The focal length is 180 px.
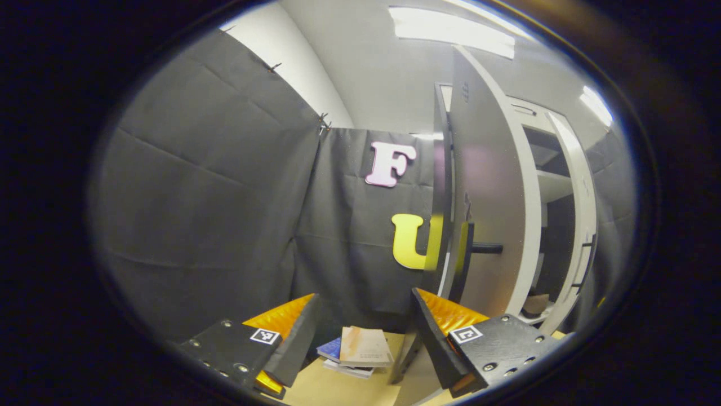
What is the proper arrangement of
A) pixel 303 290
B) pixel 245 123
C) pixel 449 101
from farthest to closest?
pixel 303 290 > pixel 245 123 > pixel 449 101

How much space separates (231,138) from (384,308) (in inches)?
46.75

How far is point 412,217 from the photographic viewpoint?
0.896 m

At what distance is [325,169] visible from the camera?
109.3 cm

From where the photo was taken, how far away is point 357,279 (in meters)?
0.865

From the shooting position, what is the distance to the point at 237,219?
62.4 cm

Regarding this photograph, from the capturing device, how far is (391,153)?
1.111 metres

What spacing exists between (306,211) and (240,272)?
0.535 meters

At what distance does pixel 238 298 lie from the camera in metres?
0.563

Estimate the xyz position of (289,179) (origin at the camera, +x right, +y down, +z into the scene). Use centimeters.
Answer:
(-38.4, -15.9, 92.0)

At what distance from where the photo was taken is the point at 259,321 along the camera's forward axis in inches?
3.02

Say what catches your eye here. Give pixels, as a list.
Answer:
- tan shoe (534, 303)

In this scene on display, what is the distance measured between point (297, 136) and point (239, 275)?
2.974 feet

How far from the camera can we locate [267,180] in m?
0.774

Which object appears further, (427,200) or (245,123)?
(427,200)

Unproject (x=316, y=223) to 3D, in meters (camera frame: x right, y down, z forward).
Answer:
(-0.243, 0.111, 0.972)

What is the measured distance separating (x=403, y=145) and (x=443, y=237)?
0.956 metres
